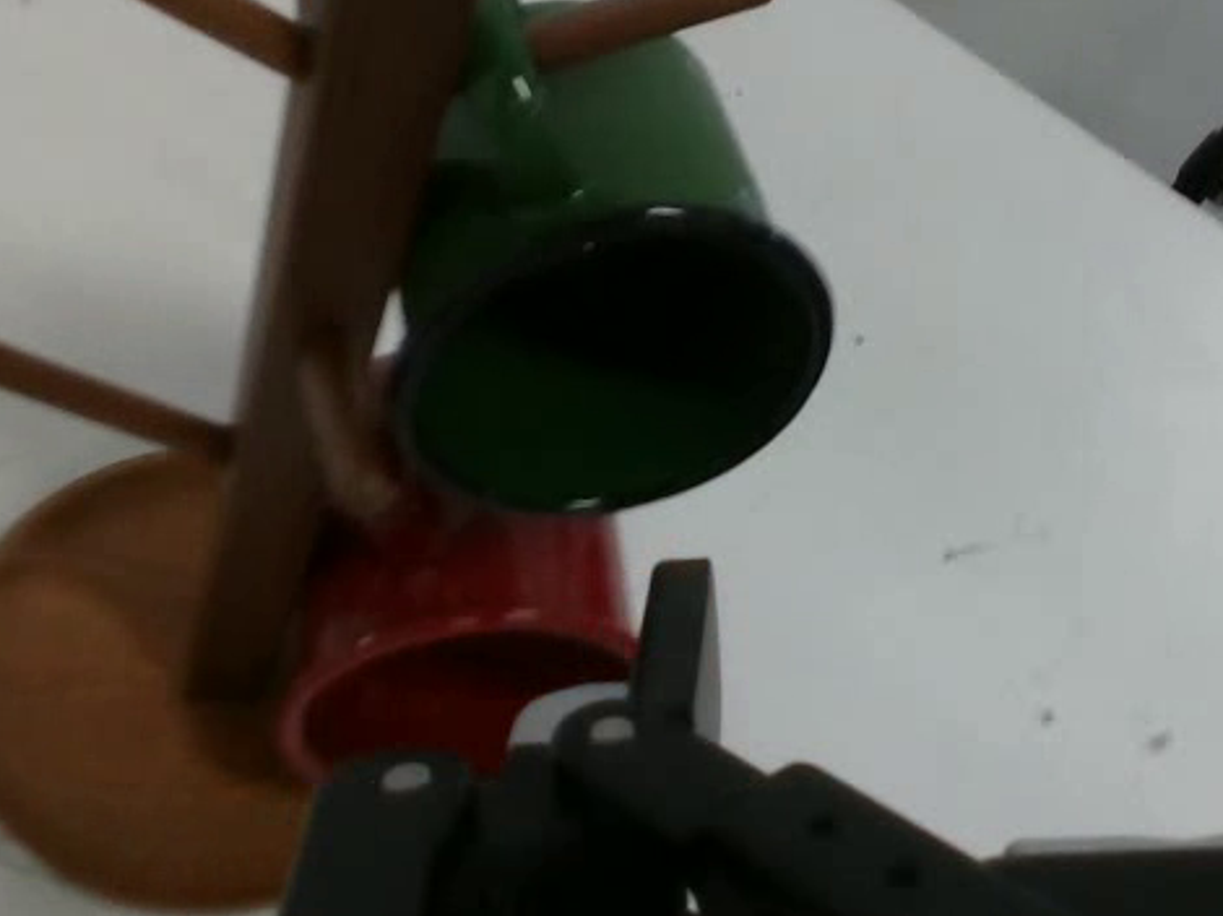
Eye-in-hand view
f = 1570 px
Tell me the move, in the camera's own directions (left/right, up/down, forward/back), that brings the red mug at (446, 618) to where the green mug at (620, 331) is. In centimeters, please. right by 4.2 cm; up by 6.6 cm; back by 1.8 cm
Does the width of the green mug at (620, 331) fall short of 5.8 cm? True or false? false
